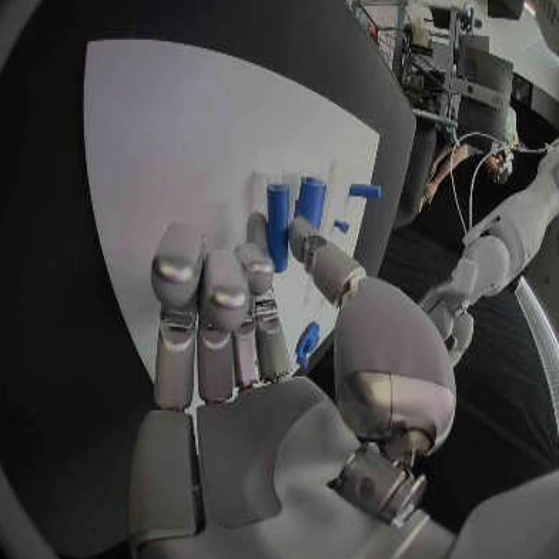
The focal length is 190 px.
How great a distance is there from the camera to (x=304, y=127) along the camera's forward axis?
0.495 ft

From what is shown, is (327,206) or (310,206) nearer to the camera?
(310,206)

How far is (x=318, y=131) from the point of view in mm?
165

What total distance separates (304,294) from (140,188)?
0.746 ft

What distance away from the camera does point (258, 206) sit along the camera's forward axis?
0.503 ft

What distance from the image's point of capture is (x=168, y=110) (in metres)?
0.08

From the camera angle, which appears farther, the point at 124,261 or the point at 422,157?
the point at 422,157

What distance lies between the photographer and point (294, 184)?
0.563 ft

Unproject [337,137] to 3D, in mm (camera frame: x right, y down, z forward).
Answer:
(65, -130, 189)

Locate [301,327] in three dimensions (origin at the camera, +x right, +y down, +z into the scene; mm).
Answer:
(36, 64, 314)

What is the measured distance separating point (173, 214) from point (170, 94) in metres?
0.06

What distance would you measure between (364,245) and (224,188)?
0.39 metres

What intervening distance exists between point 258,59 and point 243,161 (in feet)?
0.21

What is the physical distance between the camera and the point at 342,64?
152mm

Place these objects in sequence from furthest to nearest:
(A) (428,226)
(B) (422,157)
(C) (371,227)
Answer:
(A) (428,226) → (B) (422,157) → (C) (371,227)

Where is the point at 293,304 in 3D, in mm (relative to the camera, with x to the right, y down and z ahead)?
(19, 27, 261)

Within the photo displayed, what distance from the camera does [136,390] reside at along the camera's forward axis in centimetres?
13.1

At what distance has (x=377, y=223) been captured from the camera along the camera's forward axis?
1.492 feet

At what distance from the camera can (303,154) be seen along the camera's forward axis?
0.538 feet

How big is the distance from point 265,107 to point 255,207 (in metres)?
0.06

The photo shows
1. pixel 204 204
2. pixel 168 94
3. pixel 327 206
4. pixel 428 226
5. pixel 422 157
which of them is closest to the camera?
pixel 168 94

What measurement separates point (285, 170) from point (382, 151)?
0.924 feet

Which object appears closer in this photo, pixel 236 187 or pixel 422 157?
pixel 236 187
